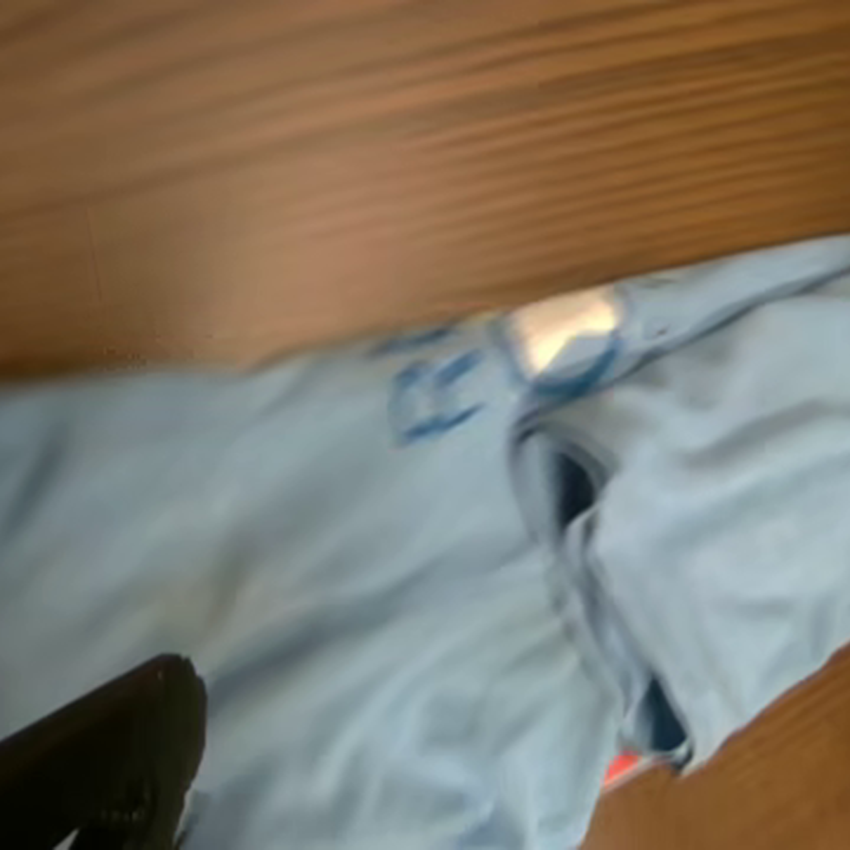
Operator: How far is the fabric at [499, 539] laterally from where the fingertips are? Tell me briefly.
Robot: 1.6 cm to the left.
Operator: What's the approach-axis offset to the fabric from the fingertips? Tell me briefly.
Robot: Looks like 17.3 cm.
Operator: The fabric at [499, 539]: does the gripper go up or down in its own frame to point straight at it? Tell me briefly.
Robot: Shift down.
